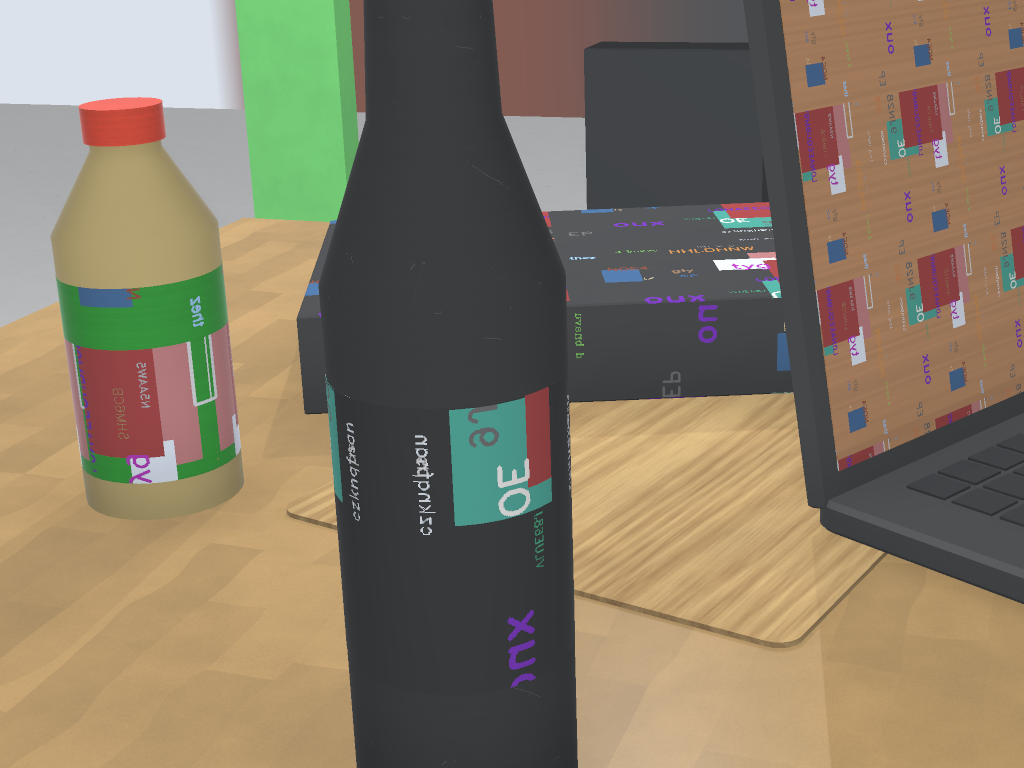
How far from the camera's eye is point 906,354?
0.57 metres

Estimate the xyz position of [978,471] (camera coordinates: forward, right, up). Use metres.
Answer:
(0.561, 0.170, -0.032)

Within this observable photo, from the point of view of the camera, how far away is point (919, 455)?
57.6cm

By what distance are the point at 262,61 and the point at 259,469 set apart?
187.8 centimetres

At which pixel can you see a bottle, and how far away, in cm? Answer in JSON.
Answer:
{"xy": [145, 324], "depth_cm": 55.8}

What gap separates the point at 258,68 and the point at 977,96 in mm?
1948

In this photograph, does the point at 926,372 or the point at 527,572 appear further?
the point at 926,372

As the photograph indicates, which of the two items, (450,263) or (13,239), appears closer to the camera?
(450,263)

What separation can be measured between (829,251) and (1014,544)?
11.8 centimetres

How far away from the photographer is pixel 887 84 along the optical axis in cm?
55.3

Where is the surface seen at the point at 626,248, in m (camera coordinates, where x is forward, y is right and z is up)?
(0.758, 0.057, 0.067)

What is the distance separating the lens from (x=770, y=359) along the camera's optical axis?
2.227ft

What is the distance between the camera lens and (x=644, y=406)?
676 mm

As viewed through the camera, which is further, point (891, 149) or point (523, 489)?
point (891, 149)

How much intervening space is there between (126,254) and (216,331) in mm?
48

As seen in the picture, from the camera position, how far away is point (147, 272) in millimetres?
553

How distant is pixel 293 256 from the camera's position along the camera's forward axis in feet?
3.15

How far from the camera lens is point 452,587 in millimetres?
367
